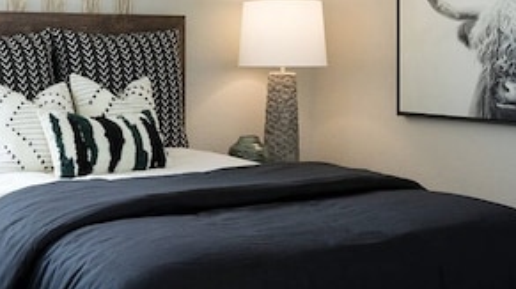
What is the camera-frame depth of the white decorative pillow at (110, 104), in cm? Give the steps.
Opposite edges: (70, 93), (152, 97)
True size parallel to the image plane ~ 30.1 cm
Size in pixels = sqrt((152 - 70)**2 + (97 - 93)**2) = 82 px
Focal length ~ 890 px
Distance = focal length * true size / size in pixels = 890 * 30.1 / 82 = 326.7 cm
